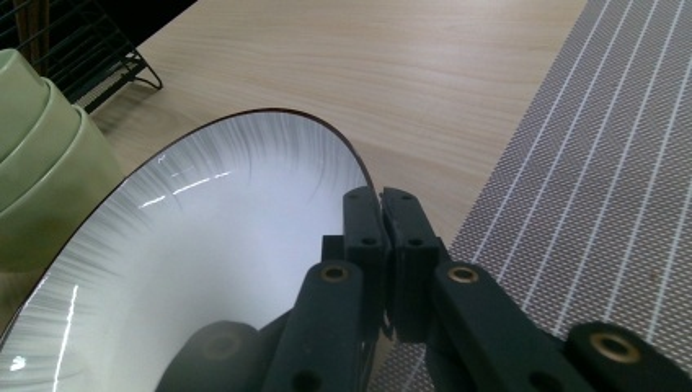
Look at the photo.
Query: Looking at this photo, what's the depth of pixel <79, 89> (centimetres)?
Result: 38.4
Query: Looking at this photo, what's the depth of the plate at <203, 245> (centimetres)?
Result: 19.8
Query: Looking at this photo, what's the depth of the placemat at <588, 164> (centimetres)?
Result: 17.1
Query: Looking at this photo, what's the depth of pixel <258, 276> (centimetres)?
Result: 18.0
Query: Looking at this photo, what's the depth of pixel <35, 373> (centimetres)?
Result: 16.4
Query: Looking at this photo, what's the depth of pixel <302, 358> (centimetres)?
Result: 5.1
